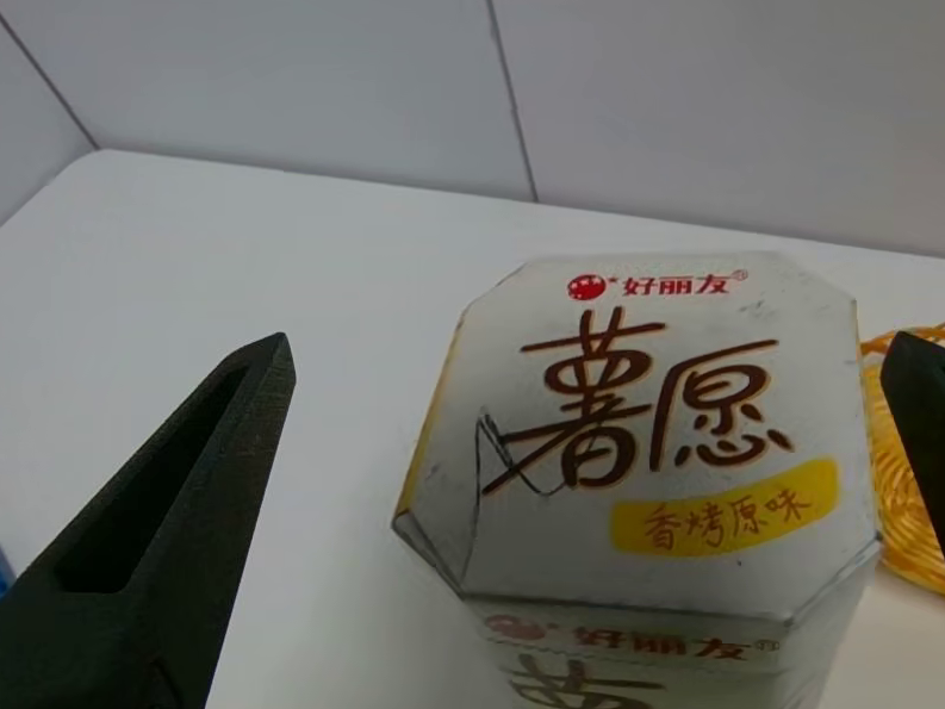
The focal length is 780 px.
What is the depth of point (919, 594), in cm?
28.9
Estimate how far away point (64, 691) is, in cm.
6.4
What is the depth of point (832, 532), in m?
0.086
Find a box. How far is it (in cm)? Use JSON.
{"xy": [636, 503], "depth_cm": 9.4}
